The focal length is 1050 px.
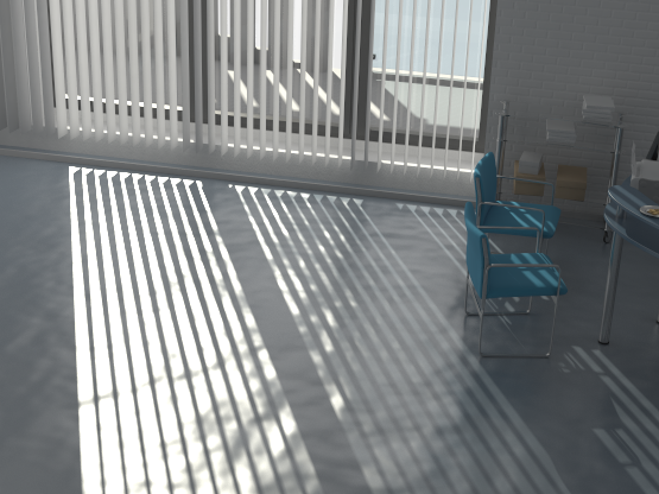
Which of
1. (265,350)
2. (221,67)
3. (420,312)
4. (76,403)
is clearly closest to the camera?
(76,403)

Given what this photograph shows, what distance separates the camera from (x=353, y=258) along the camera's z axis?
22.3 ft

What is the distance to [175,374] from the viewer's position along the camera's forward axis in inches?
213

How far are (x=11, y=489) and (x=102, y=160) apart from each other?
410 centimetres

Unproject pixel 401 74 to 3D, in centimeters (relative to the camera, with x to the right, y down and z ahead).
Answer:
(56, -133, 808)

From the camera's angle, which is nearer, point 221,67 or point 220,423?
point 220,423

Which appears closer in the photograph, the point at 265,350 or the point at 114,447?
the point at 114,447

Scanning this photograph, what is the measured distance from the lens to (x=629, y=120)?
284 inches

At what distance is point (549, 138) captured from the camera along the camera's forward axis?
23.0 feet

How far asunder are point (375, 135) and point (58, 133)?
8.01 feet

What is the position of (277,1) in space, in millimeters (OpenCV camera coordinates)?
(-372, -1764, 7590)

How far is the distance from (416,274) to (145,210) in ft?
6.73

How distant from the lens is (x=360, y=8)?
24.6 ft

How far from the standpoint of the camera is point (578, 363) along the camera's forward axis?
18.3 ft

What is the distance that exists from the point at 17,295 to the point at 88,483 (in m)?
1.93

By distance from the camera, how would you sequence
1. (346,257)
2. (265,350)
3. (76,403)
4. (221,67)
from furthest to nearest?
(221,67), (346,257), (265,350), (76,403)

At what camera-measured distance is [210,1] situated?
7.72 m

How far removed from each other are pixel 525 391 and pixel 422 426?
25.5 inches

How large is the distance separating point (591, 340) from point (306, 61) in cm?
351

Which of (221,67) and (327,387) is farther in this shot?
(221,67)

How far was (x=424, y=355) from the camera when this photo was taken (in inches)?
222

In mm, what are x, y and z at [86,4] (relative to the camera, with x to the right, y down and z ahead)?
(-1907, -1916, 8462)

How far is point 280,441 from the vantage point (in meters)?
4.88
